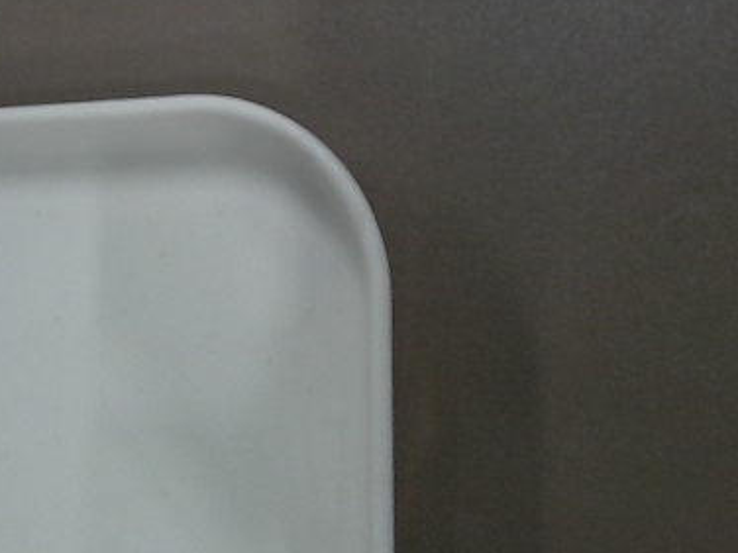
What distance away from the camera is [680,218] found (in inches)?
6.04

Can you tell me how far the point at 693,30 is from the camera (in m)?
0.15

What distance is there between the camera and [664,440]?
15.5cm

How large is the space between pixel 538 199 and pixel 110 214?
8.0 centimetres

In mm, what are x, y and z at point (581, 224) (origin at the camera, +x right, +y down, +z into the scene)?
(36, -9, 156)

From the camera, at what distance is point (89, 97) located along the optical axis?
0.570 ft

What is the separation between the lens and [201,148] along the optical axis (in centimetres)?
16.7

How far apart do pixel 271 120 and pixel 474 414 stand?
0.06 metres

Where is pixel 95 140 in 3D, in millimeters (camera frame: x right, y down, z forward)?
(-52, -26, 169)

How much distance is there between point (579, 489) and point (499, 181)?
53mm

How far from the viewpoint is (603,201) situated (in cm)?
15.6

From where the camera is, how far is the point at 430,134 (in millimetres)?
161

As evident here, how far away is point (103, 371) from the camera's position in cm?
17.0

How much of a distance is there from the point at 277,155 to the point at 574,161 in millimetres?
52

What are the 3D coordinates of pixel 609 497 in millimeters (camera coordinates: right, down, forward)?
(39, 36, 156)

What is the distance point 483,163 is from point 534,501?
58 millimetres

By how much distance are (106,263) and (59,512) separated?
4.7 centimetres

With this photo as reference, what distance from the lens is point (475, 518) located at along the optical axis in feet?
0.53
